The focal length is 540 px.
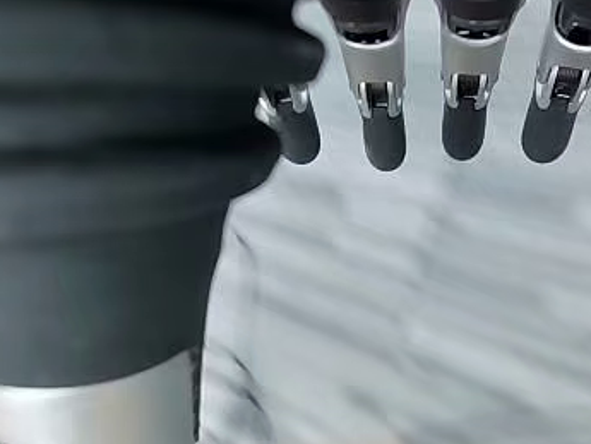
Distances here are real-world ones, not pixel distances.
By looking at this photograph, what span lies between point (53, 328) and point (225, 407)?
899 millimetres

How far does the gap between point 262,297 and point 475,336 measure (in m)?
0.372

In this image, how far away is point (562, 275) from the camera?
2.071ft

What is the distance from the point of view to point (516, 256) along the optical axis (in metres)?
0.674

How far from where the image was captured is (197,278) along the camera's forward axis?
0.062 meters

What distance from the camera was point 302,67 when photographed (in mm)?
69

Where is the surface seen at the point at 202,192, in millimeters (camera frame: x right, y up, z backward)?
(-9, 3, -57)

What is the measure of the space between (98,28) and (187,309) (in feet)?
0.098

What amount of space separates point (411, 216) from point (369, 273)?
0.106 m

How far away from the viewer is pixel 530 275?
0.655 metres

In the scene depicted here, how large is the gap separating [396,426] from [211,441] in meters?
0.353

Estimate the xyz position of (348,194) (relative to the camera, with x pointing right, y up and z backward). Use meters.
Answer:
(0.087, 0.044, -0.863)

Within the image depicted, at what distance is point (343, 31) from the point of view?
0.134m

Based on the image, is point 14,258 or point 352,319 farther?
point 352,319

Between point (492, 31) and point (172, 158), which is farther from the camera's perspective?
point (492, 31)

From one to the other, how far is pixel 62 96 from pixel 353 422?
75.8cm

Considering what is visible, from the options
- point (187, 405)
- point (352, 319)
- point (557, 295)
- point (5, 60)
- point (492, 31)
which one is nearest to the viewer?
point (5, 60)

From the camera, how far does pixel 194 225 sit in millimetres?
58

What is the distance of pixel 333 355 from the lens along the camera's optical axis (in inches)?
30.99

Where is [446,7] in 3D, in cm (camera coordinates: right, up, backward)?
(2.9, 4.1, -10.5)

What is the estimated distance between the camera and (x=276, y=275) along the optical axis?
0.902 metres

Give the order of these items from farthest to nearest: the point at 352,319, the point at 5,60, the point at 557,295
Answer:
the point at 352,319
the point at 557,295
the point at 5,60

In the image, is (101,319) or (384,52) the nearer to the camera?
(101,319)
